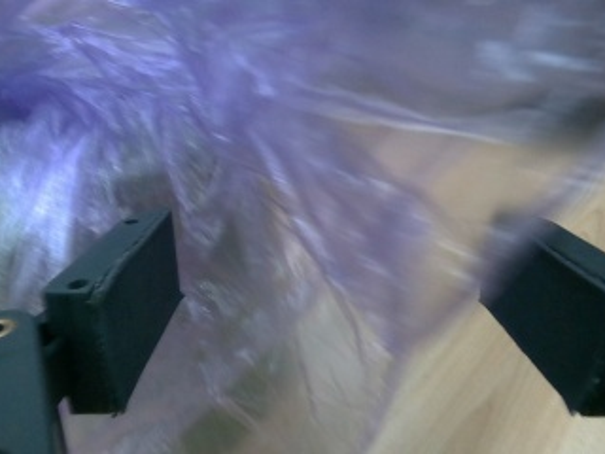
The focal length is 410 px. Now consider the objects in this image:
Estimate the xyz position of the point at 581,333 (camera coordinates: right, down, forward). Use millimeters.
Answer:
(49, 19, 72)

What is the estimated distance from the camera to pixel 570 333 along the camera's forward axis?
0.07 meters

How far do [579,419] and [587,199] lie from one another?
0.23 m

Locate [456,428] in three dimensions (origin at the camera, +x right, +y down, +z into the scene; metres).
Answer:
(0.090, 0.118, 0.240)

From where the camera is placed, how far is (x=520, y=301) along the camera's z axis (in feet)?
0.29

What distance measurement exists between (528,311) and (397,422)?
0.19 meters

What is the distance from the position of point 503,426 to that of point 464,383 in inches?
1.27

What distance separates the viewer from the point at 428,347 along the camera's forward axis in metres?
0.29

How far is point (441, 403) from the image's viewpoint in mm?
252

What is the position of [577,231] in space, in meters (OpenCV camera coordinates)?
(0.236, 0.004, 0.353)

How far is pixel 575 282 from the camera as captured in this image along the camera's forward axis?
73 mm

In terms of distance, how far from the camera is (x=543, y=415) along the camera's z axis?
0.24m

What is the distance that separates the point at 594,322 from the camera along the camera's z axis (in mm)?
70

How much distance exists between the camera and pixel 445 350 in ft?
0.92

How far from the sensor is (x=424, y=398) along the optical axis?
0.26 m

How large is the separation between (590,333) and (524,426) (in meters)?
0.21
